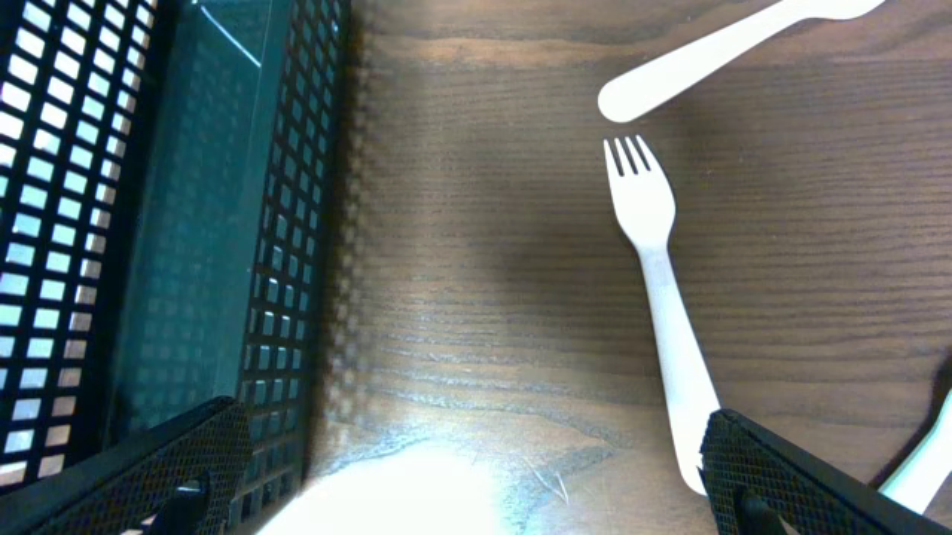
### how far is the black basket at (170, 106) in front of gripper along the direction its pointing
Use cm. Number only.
19.6

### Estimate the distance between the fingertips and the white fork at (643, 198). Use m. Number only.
0.156

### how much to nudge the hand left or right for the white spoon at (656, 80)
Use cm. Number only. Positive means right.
8.8

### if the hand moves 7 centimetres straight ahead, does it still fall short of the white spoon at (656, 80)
yes

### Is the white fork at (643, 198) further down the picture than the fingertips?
no

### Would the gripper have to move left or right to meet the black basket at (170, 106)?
left

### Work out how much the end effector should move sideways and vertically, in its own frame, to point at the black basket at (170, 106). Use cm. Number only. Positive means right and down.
(-16.3, -4.2)

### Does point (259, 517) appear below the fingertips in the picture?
yes

